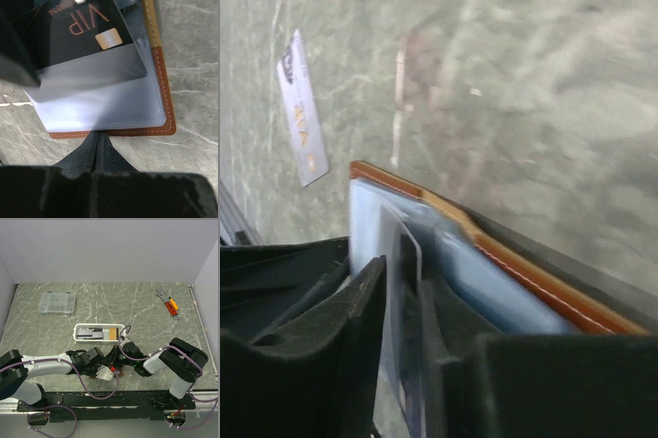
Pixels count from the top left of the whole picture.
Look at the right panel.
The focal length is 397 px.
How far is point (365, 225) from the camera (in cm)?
17.7
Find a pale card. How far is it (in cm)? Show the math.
Location: (302, 124)
Edge pixels: (287, 44), (315, 180)
Apparent size = √((315 - 287)² + (180 - 44)²) = 139 px
Real size ≈ 8.7 cm
Distance = focal length · real size / apparent size = 397 · 8.7 / 139 = 24.8 cm
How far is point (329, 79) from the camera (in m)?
0.21
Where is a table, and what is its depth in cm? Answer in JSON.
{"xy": [616, 109], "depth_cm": 8.6}
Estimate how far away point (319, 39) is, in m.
0.21
